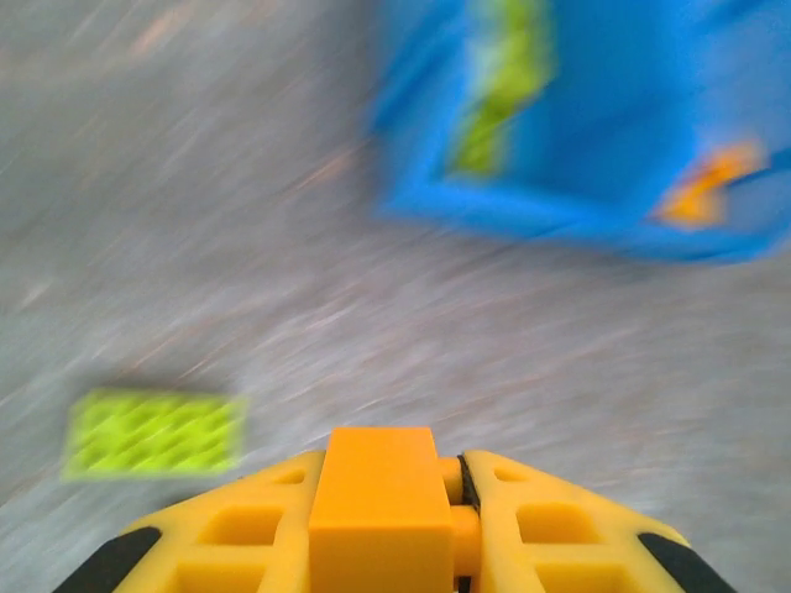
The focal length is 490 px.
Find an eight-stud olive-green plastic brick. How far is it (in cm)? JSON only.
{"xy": [127, 433], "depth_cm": 20.3}
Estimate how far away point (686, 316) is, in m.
0.405
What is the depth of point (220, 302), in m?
0.246
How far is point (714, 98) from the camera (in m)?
0.395
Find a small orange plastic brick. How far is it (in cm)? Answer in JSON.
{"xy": [380, 525], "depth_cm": 6.7}
